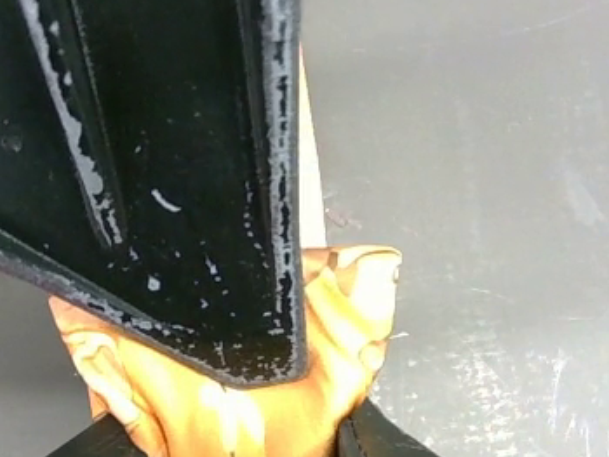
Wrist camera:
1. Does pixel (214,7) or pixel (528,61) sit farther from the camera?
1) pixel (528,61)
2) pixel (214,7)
1
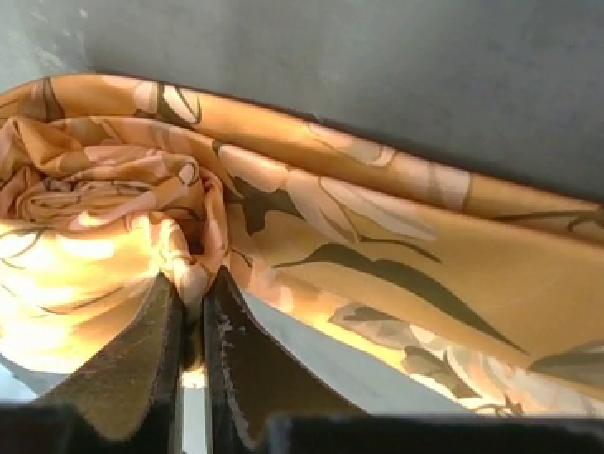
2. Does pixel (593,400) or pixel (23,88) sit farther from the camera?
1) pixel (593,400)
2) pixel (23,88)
2
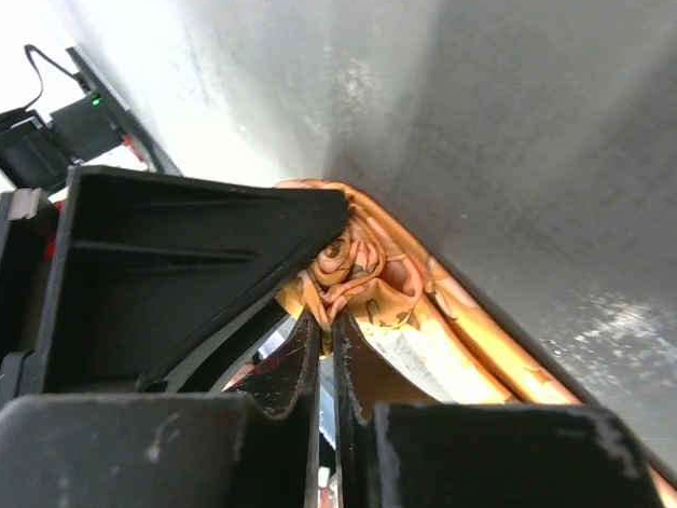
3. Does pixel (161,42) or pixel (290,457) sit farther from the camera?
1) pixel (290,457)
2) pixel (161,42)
2
